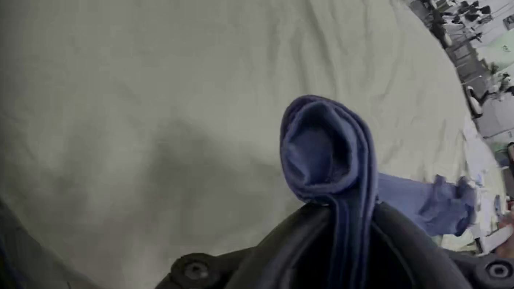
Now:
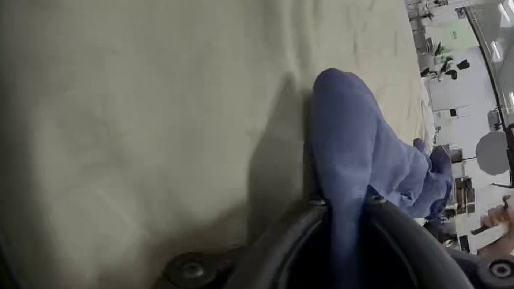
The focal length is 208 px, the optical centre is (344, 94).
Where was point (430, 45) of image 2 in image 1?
[485, 66]
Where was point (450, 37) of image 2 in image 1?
[503, 52]
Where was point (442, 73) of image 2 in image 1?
[501, 92]
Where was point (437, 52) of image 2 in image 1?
[493, 71]
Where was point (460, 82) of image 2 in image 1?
out of view
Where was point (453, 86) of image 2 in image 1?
out of view
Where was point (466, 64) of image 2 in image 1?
out of view
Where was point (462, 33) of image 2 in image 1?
out of view
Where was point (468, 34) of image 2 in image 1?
out of view
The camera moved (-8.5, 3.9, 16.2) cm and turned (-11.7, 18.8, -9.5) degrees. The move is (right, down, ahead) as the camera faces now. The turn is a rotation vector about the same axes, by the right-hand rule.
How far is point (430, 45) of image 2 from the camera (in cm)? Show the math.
Same point in image 1: (485, 66)
Lens distortion: too large to triangulate
Depth ≈ 501.9 cm
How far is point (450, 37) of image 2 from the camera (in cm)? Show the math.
Same point in image 1: (503, 52)
Lens distortion: too large to triangulate
Depth ≈ 496.1 cm
